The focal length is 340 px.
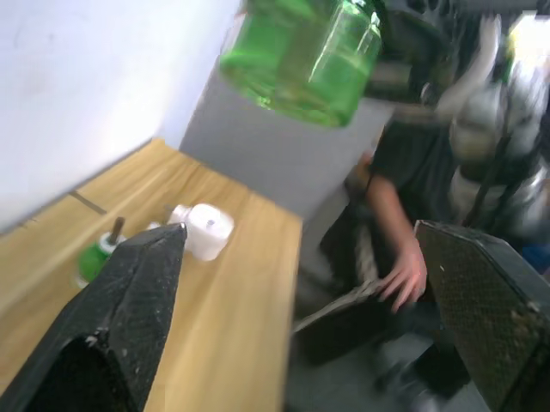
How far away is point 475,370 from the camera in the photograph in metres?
0.074

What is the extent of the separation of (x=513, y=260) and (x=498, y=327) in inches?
0.57

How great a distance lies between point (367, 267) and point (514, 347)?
0.920 m

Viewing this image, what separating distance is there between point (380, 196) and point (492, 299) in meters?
0.868

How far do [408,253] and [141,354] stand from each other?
0.861m

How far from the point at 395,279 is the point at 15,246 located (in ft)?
2.488

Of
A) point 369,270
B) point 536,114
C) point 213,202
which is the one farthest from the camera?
point 369,270

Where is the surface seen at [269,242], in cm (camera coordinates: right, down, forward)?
(-0.8, 6.3, 51.9)

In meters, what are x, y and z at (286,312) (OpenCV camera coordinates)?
(0.014, 0.136, 0.417)

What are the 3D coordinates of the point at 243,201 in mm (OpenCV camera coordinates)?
(-52, 1, 575)

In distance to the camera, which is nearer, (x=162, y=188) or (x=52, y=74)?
(x=52, y=74)

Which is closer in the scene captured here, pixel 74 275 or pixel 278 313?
pixel 74 275

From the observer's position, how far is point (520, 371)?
6.2 cm

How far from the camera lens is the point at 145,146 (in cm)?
55.2

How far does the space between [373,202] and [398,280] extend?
0.211 meters

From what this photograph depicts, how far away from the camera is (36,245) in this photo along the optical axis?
304mm

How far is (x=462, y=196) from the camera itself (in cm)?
29.8

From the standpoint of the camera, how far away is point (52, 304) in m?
0.268

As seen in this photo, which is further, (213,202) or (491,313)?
(213,202)

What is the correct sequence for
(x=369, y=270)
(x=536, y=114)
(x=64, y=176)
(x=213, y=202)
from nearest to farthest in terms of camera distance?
1. (x=536, y=114)
2. (x=64, y=176)
3. (x=213, y=202)
4. (x=369, y=270)

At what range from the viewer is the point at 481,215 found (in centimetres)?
28.6

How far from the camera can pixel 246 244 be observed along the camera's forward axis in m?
0.479

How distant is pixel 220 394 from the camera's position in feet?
0.926
